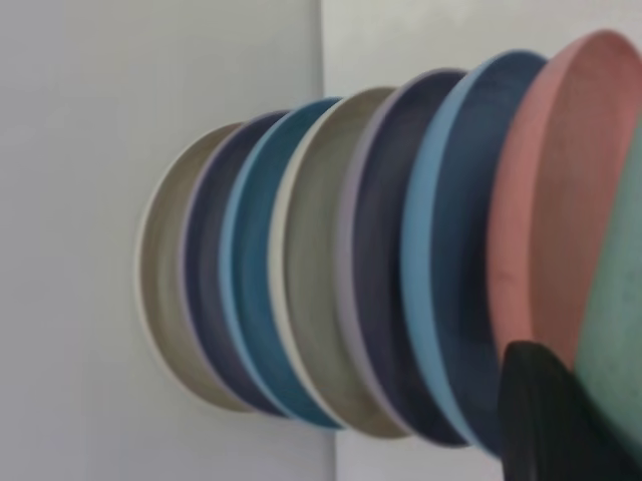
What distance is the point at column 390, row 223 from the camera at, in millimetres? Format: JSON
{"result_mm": 270}
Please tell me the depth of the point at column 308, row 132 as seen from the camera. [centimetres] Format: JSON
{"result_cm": 30.5}
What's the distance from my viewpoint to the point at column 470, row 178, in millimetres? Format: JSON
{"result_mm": 266}
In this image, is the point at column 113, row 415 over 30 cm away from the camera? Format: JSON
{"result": true}
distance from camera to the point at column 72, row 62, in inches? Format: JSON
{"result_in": 16.4}
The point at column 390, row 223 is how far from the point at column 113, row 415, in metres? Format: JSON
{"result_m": 0.248}
